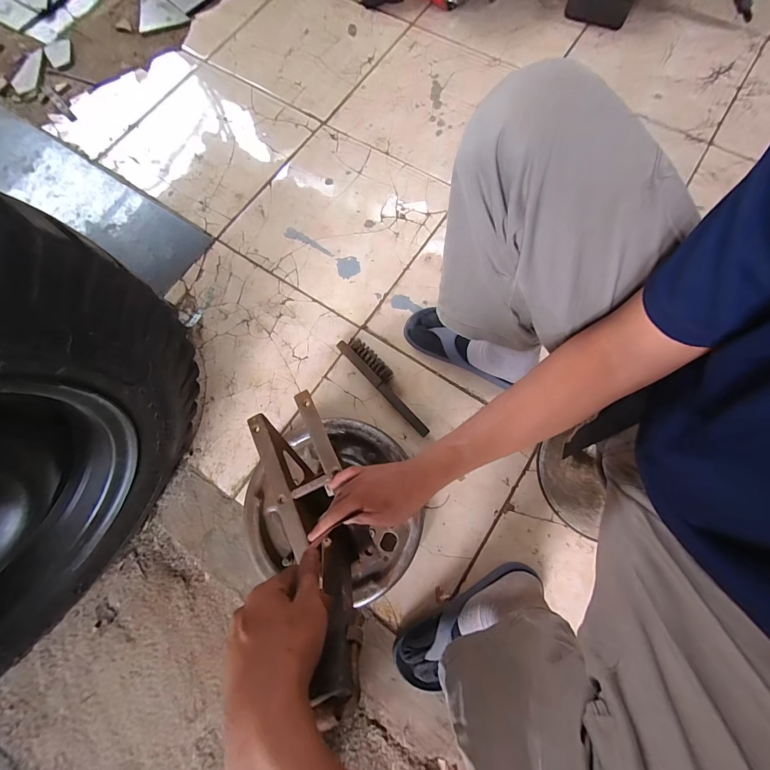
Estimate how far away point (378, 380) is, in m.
0.649
